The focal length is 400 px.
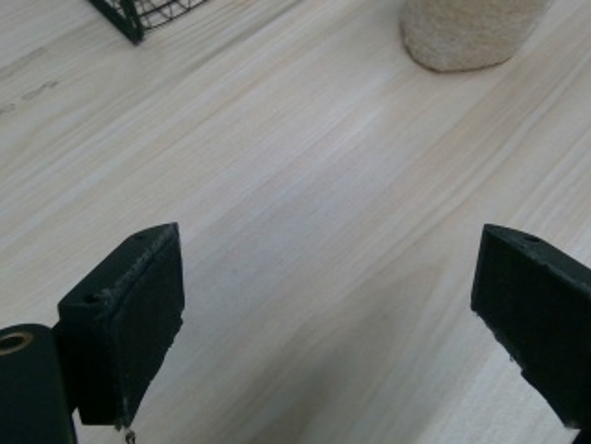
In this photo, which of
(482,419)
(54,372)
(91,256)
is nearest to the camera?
(54,372)

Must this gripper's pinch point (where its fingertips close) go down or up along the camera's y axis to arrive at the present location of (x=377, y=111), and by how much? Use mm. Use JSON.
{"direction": "up", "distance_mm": 60}

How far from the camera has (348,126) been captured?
18.9cm

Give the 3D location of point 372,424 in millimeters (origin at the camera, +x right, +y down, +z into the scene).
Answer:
(26, 69, 136)

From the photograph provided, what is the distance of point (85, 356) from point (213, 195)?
11.4cm

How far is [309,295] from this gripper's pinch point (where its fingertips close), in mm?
47

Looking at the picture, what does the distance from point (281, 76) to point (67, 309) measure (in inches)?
6.55

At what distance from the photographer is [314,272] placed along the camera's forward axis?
6.26 inches

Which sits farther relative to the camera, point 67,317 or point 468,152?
point 468,152

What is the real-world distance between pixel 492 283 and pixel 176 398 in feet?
0.363

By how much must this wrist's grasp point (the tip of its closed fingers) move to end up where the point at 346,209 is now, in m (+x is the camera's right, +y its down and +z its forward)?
(0.012, -0.013, 0.057)

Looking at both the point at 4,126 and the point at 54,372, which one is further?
the point at 4,126

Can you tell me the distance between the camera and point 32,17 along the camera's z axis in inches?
8.77

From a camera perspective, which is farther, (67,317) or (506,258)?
(506,258)

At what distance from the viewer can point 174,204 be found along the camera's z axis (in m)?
0.172

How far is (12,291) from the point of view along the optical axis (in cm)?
15.7

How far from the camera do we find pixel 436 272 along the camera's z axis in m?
0.158

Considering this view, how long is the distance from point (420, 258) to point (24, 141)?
0.187 metres

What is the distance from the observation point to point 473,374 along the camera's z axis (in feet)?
0.467

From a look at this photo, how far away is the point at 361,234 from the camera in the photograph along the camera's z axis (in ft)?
0.543

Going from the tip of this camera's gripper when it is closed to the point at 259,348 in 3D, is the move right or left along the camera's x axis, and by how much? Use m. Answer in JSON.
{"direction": "left", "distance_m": 0.022}

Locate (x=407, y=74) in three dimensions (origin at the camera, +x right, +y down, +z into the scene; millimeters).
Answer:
(56, -74, 202)

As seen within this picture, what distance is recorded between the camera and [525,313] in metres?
0.081

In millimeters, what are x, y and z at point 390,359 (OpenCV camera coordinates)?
(34, 50, 145)

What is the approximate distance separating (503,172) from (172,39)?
0.588ft

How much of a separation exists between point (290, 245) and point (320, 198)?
2.5cm

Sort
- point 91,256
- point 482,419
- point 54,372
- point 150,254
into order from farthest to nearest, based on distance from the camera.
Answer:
point 91,256, point 482,419, point 150,254, point 54,372
